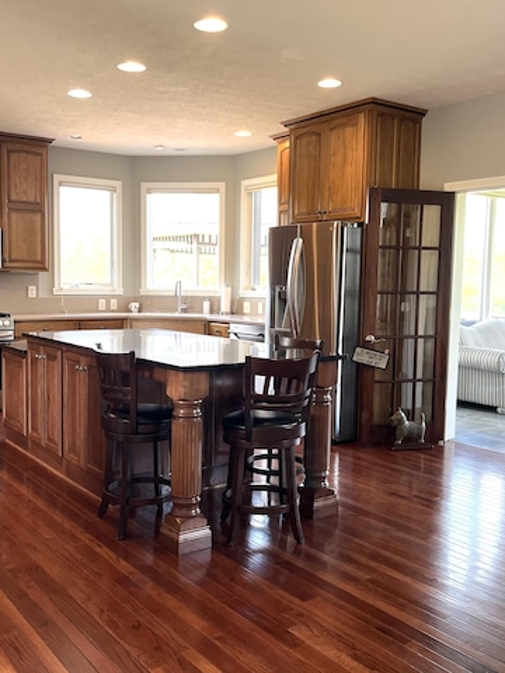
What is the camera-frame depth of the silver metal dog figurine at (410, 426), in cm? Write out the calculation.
Edges: (398, 408), (398, 445)
True size across the view ≈ 28.4 cm
Size in pixels = 445 - 408 = 37 px
Focal length ≈ 670 px
Depth = focal length * true size / size in pixels = 670 * 28.4 / 37 = 514.3 cm
